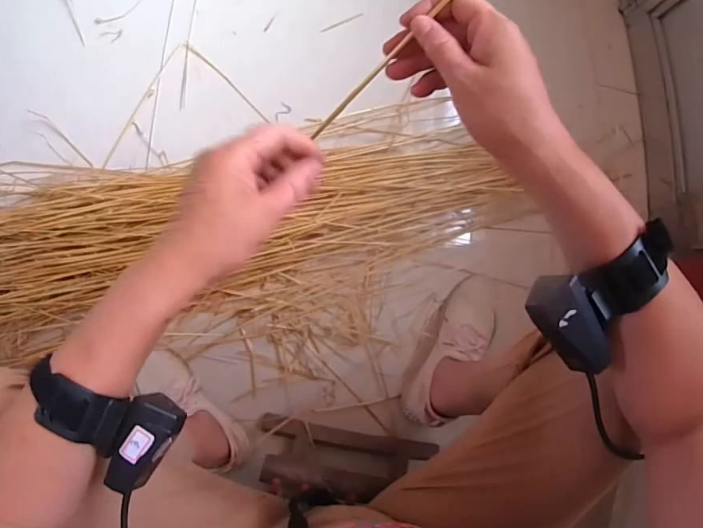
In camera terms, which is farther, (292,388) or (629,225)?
(292,388)

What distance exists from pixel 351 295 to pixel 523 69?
1.621 ft

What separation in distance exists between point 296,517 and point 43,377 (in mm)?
263

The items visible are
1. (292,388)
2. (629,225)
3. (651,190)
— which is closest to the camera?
(629,225)

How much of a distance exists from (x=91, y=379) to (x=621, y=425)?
37.1 cm

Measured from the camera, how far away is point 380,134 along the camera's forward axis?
2.413 feet

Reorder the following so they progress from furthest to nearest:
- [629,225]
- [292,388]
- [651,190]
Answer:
[651,190]
[292,388]
[629,225]

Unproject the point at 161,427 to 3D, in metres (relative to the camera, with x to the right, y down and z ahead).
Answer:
(-0.112, 0.102, 0.270)

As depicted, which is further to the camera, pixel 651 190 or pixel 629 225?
pixel 651 190

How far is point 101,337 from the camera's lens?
25.9cm

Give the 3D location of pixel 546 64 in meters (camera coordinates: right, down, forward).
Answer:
(0.375, -0.355, 0.804)

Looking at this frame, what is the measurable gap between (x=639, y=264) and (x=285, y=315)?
0.536 m

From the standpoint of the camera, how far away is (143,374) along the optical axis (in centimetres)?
65.5

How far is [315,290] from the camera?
71.7 centimetres

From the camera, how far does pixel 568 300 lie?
0.268 m

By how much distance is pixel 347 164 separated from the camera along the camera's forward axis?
2.274 ft

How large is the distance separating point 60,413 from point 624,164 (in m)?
0.924

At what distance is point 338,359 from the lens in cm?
72.5

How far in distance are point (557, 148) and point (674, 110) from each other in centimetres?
71.6

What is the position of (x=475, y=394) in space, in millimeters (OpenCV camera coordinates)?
(155, 161, 575)

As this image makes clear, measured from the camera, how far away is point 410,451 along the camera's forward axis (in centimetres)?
70.2

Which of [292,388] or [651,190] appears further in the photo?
[651,190]

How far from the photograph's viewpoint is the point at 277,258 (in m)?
0.692
